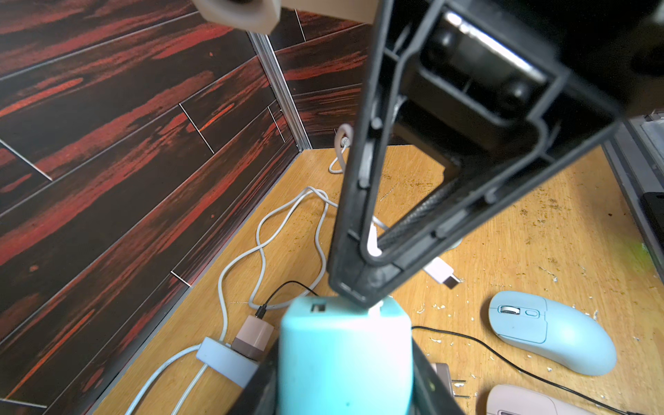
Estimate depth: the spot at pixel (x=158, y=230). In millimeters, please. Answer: About 439 millimeters from the camera.
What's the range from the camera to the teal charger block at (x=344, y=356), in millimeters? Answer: Depth: 64 millimeters.
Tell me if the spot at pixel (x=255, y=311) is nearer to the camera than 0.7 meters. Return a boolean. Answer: true
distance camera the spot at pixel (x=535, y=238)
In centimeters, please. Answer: That's 34.0 centimeters.
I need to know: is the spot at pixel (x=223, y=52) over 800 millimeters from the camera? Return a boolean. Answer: false
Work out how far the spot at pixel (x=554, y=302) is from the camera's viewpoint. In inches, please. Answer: Maybe 10.2 inches.
